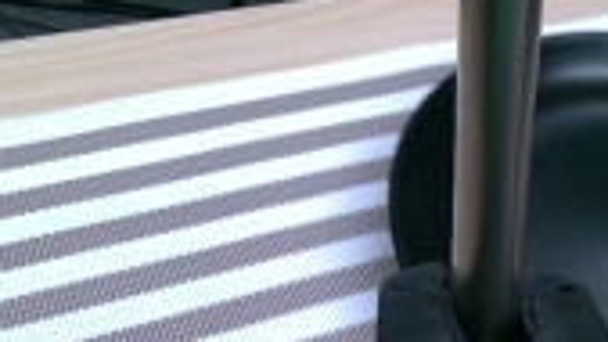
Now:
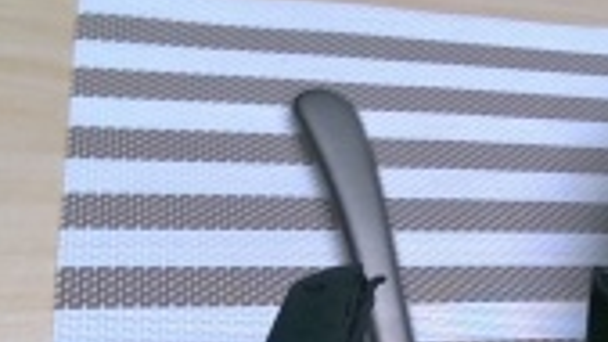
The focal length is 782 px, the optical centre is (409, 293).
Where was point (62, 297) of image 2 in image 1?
out of view
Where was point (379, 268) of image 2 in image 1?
[203, 308]
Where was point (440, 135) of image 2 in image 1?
[237, 185]
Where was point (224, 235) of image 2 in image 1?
[74, 316]
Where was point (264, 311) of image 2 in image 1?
out of view
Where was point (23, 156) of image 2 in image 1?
out of view
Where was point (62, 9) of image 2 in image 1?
out of view
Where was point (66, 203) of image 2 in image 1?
out of view
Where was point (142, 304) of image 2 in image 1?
out of view
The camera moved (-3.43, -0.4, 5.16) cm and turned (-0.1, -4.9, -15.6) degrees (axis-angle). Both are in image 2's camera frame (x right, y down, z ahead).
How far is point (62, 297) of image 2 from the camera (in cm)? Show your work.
Same point in image 1: out of view, so can't triangulate
Depth ≈ 17.5 cm
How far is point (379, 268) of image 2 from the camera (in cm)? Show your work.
Same point in image 1: (203, 308)
Lens distortion: small
Corrected for the turn = (203, 308) rotated by (0.1, 4.9, 15.6) degrees = (276, 260)
Disparity in x = 276 − 379 = -103 px
Pixels from centre = 276 − 409 = -133 px
Depth = (focal length × move right − pixels from centre × move ahead) ÷ disparity = (782 × (-3.43) − (-133) × 5.16) ÷ (-103) = (-2682.26 − (-686.28)) ÷ (-103) = -1995.98 ÷ (-103) = 19.4 cm
